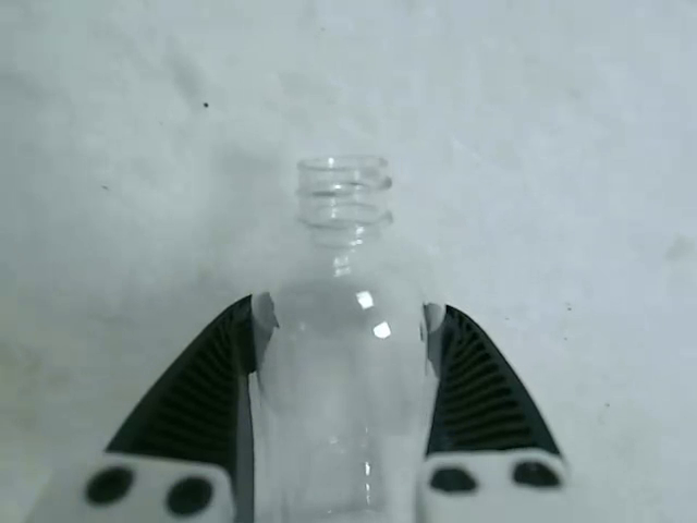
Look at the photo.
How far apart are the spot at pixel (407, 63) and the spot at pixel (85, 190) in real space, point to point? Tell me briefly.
About 10 centimetres, straight-line.
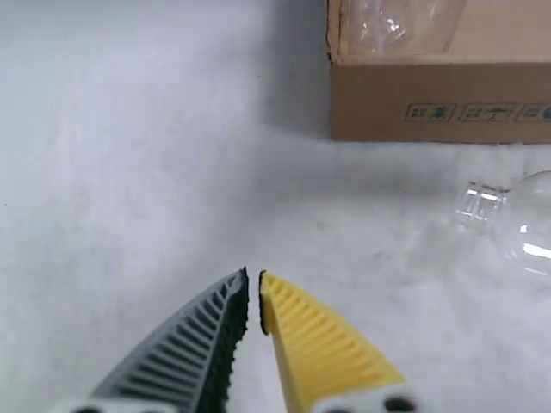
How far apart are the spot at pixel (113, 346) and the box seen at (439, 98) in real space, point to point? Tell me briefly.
About 17 centimetres, straight-line.
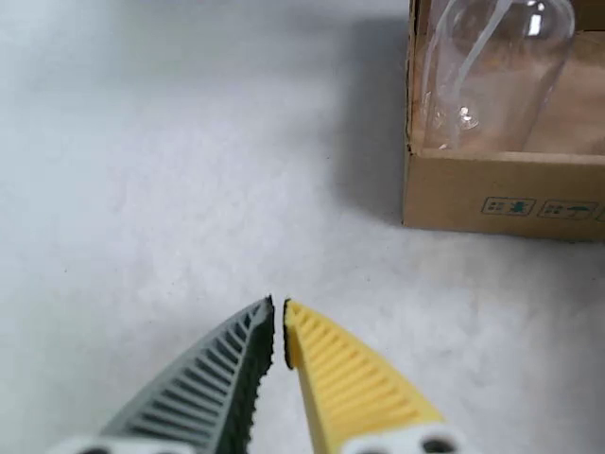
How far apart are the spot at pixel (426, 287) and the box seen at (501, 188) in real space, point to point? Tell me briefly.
About 5 centimetres, straight-line.
